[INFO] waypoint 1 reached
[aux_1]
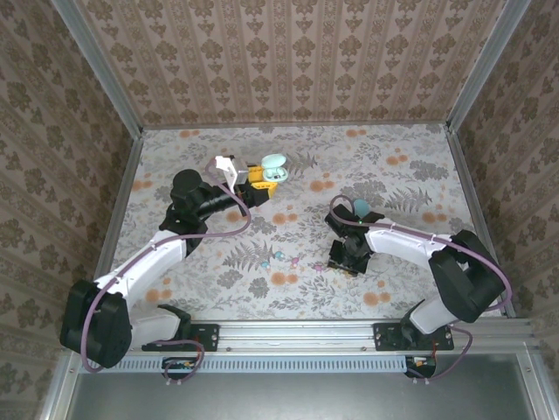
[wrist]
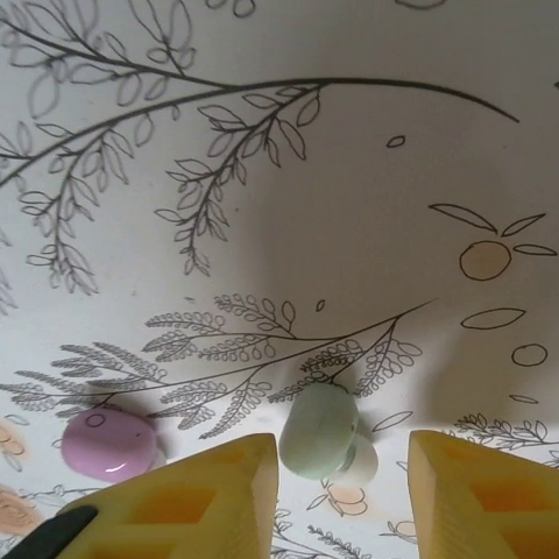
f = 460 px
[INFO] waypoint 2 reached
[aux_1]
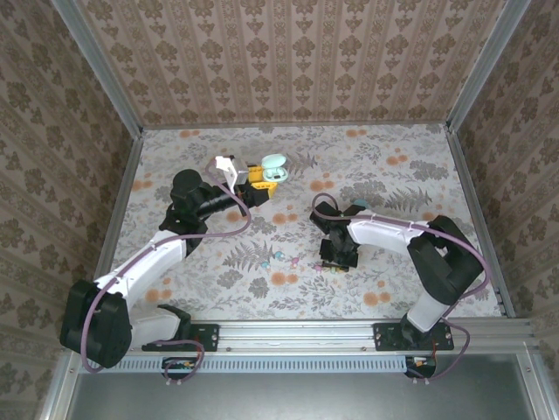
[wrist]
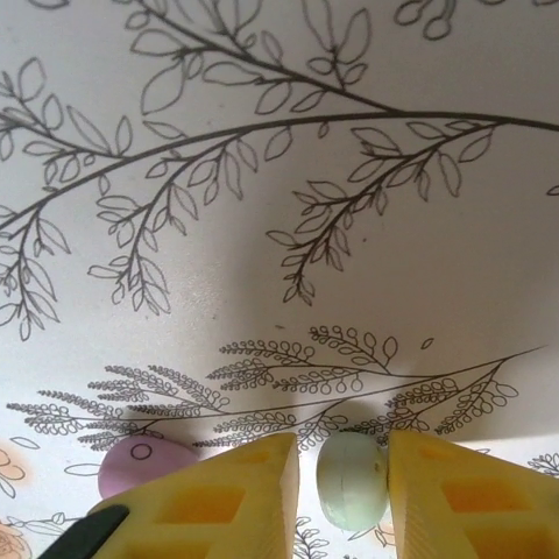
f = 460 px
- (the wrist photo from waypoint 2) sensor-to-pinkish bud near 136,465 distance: 9 centimetres
